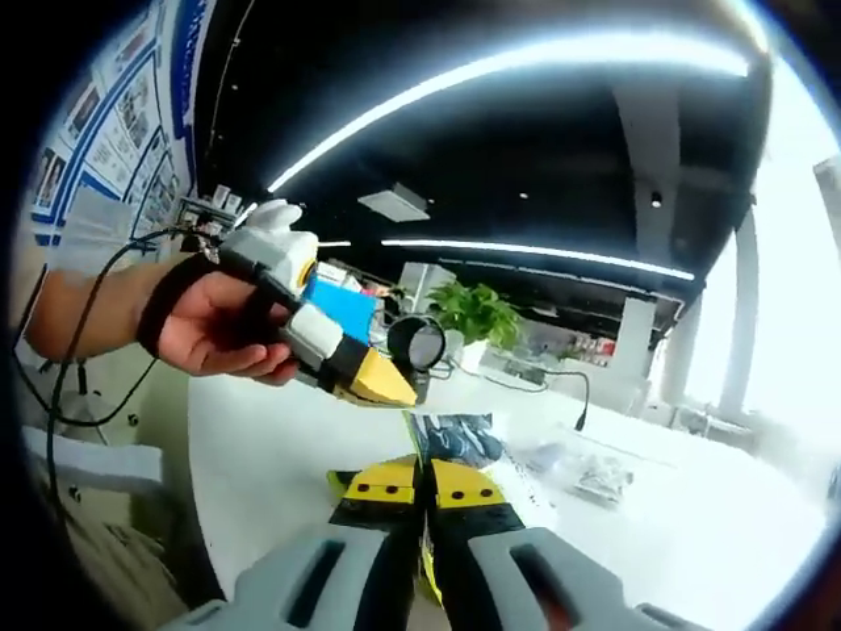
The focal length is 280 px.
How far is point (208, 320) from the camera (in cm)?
14.2
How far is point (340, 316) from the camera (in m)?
0.71
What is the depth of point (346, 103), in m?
2.12
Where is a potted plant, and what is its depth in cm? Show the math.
Position in the image: (475, 312)
Edges: (454, 329), (506, 303)
Apparent size = √((506 - 454)² + (329 - 303)²) = 58 px
Physical size ≈ 20.2 cm
Depth = focal length × physical size / apparent size = 280 × 20.2 / 58 = 97.5 cm
